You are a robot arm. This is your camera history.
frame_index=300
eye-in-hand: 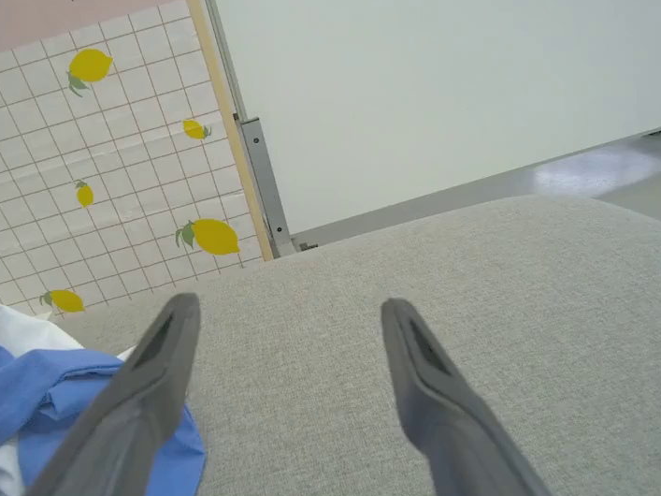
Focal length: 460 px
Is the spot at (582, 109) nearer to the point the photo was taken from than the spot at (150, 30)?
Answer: No
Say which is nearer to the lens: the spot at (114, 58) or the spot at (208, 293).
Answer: The spot at (208, 293)
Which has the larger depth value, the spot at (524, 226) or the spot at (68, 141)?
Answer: The spot at (68, 141)
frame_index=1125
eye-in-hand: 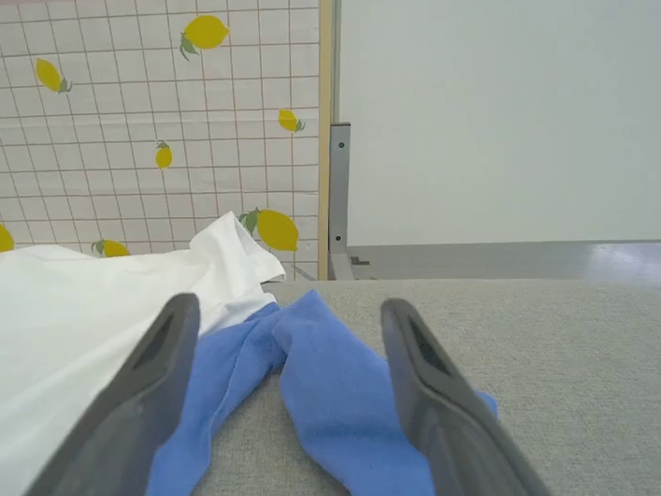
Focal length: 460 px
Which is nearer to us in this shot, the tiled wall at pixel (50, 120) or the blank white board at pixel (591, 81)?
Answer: The tiled wall
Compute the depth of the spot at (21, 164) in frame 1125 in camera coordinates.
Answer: Roughly 0.811 m
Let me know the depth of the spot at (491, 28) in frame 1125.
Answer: Roughly 0.923 m
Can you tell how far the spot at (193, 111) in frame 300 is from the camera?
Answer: Roughly 0.799 m
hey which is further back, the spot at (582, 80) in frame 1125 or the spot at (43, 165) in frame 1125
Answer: The spot at (582, 80) in frame 1125
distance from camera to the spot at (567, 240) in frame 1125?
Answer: Roughly 1.153 m
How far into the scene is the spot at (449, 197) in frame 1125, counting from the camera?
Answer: Roughly 1.075 m
